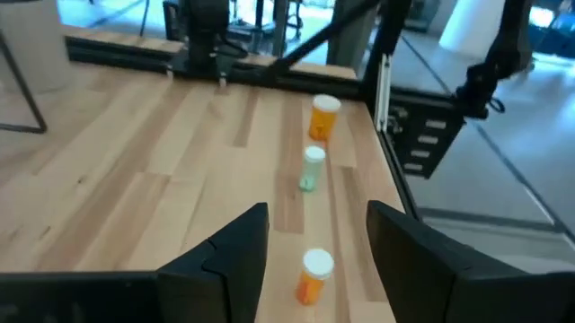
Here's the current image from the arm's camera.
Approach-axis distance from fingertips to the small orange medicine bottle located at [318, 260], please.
11.1 cm

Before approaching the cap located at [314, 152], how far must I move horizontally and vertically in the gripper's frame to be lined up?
right: 2.0 cm, down: 5.6 cm

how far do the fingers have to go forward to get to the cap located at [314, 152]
25.6 cm

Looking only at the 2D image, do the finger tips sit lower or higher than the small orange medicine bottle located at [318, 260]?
higher

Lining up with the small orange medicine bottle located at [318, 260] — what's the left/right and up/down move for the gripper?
right: 1.4 cm, down: 10.8 cm

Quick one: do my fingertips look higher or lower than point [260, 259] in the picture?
higher

